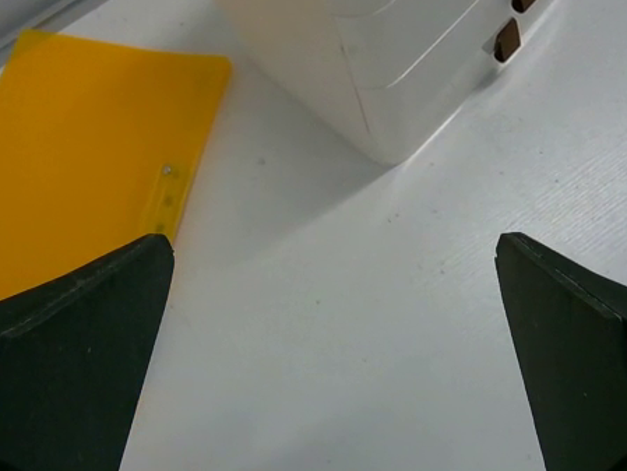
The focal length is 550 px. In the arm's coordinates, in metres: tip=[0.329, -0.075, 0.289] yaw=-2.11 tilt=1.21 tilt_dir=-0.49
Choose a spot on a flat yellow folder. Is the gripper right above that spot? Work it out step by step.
Flat yellow folder: at (70, 164)
Spot straight below the gripper: (394, 322)
Gap right in the picture ≈ -0.291 m
Gap up in the picture ≈ 0.142 m
Picture right, in the arm's axes = (cos(yaw), sin(yaw)) = (cos(-2.11), sin(-2.11)) = (-0.513, -0.858)
Picture up, in the arm's axes = (-sin(yaw), cos(yaw)) = (0.858, -0.513)
Move = gap right × picture right + gap up × picture up = -0.291 × (-0.513, -0.858) + 0.142 × (0.858, -0.513) = (0.271, 0.177) m
New position = tip + move = (0.329, -0.075) + (0.271, 0.177) = (0.600, 0.102) m
Length of the move = √(0.271² + 0.177²) = 0.324 m
Lined up (within 0.02 m)? 0.324 ≥ 0.02, so no
